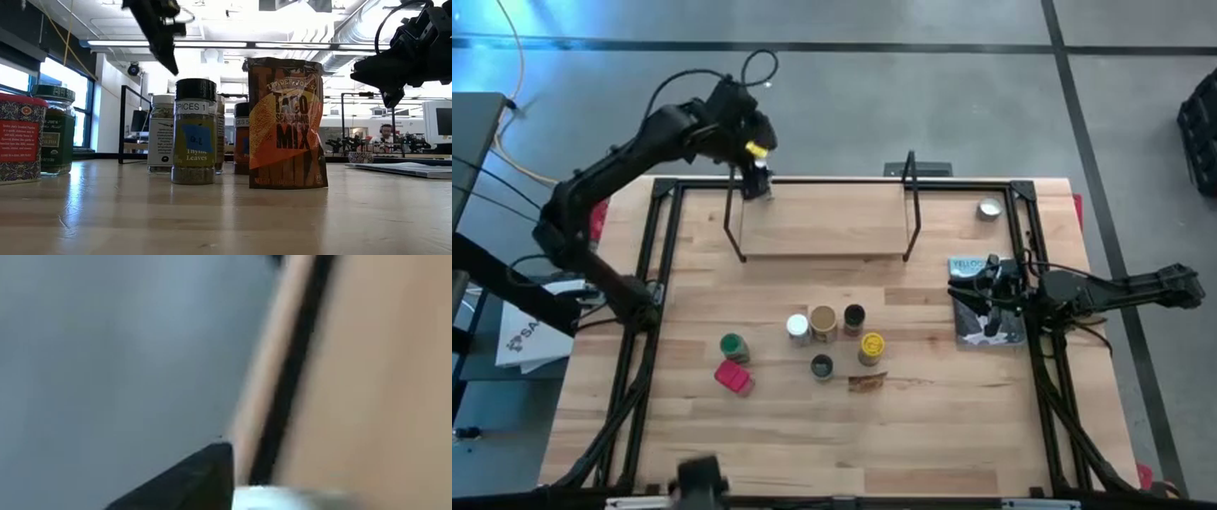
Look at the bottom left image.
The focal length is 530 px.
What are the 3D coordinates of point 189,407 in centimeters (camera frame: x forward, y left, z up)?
(134.4, 8.3, -6.0)

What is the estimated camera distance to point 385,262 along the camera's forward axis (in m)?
0.321

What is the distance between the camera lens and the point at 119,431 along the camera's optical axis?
1406 mm

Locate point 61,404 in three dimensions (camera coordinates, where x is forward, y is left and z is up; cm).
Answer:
(148.5, 42.5, -5.6)

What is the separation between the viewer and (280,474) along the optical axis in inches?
12.67

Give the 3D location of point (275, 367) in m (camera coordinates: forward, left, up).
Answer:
(0.343, -0.033, 0.010)

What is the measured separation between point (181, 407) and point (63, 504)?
1.279 feet

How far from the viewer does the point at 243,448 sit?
0.339m

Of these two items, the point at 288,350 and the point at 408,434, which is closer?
the point at 408,434

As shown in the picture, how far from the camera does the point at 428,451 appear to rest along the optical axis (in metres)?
0.291

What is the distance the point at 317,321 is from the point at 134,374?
1.132 meters

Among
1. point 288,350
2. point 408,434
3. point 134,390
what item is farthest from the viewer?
point 134,390

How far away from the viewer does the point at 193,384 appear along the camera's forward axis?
135.6cm

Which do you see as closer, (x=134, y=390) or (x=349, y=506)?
(x=349, y=506)

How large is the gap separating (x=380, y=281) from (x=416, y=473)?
0.387ft

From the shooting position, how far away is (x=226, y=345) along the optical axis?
1342 millimetres

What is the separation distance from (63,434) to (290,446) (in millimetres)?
1232

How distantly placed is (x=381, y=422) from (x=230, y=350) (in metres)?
1.039

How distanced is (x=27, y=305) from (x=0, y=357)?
0.539 ft

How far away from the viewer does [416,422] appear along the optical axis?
0.296 meters

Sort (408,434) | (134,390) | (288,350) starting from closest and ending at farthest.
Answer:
(408,434)
(288,350)
(134,390)

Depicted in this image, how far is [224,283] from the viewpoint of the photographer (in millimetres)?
1384

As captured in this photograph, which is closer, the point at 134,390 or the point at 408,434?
the point at 408,434
